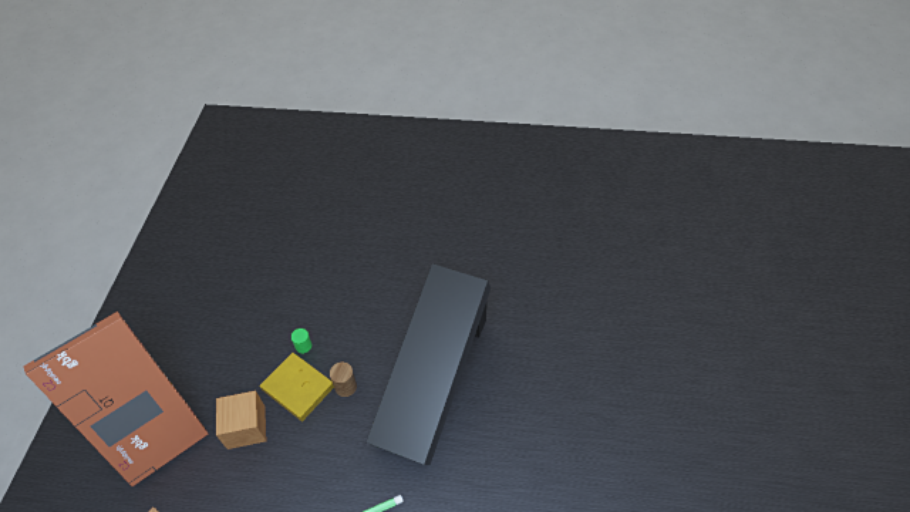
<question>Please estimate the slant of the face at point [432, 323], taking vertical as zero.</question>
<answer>~69°</answer>
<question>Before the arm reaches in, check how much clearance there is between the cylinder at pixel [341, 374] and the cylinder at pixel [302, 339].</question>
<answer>~7 cm</answer>
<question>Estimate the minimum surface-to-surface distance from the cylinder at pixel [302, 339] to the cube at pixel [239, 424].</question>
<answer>~9 cm</answer>
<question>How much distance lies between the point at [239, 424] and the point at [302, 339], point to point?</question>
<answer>~15 cm</answer>
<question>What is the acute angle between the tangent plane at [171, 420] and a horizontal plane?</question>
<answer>~70°</answer>
